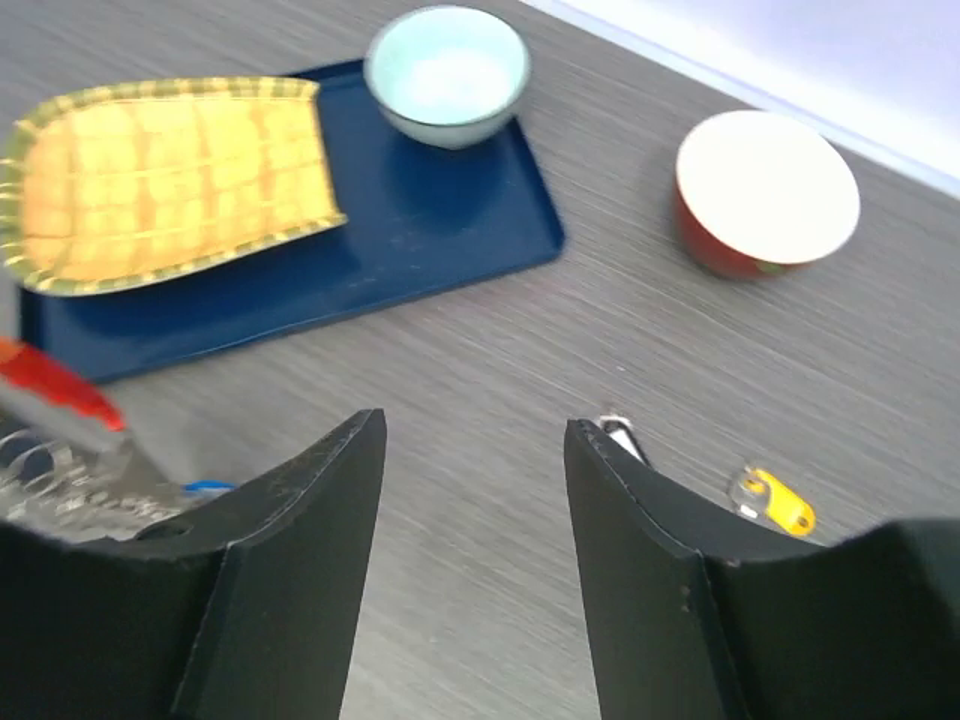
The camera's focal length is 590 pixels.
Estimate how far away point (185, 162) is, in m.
0.416
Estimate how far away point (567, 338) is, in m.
0.393
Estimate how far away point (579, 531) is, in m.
0.125
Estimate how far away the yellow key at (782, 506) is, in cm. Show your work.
True size ≈ 5.5 cm
Opposite edges: (732, 482), (815, 523)
Apparent size = √((815 − 732)² + (523 − 482)²) = 93 px
Depth = focal length × true size / apparent size = 590 × 5.5 / 93 = 34.9 cm
